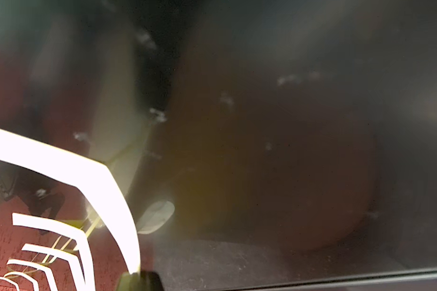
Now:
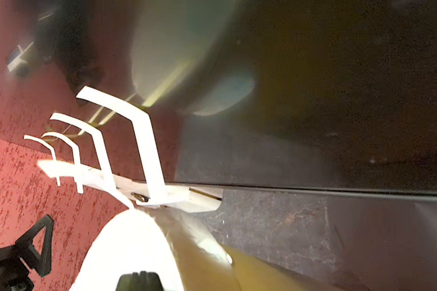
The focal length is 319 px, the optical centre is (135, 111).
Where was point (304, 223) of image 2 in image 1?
out of view
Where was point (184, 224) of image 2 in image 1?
out of view
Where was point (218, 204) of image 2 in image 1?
out of view
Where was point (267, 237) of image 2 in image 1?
out of view
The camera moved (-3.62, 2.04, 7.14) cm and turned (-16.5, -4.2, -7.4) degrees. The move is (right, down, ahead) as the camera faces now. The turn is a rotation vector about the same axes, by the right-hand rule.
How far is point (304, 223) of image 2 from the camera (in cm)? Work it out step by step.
Same point in image 1: out of view, so can't triangulate
Depth by eye ≈ 44.9 cm
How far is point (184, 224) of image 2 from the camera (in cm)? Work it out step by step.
Same point in image 1: out of view, so can't triangulate
Depth by eye ≈ 21.1 cm
